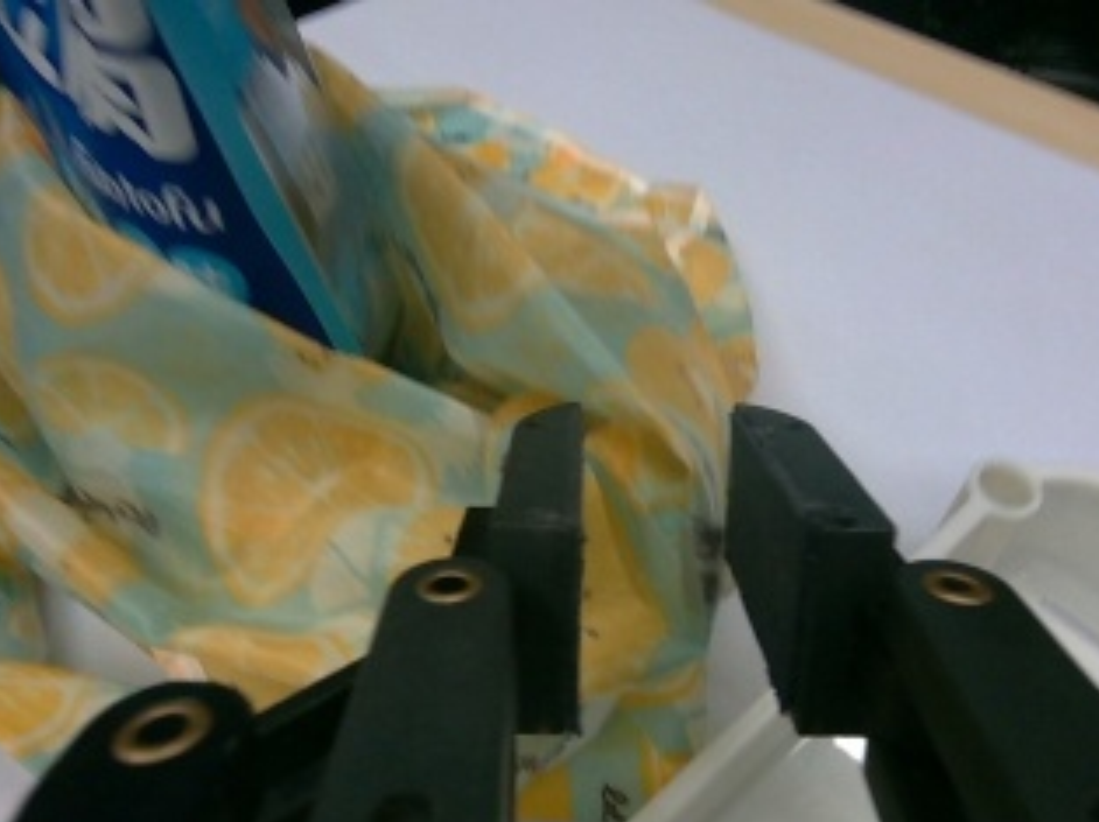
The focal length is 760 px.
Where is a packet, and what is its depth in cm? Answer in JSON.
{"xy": [166, 89], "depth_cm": 11.3}
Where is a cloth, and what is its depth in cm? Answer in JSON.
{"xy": [190, 470], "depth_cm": 15.9}
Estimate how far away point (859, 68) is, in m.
0.384
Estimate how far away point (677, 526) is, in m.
0.131
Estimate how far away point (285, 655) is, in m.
0.153
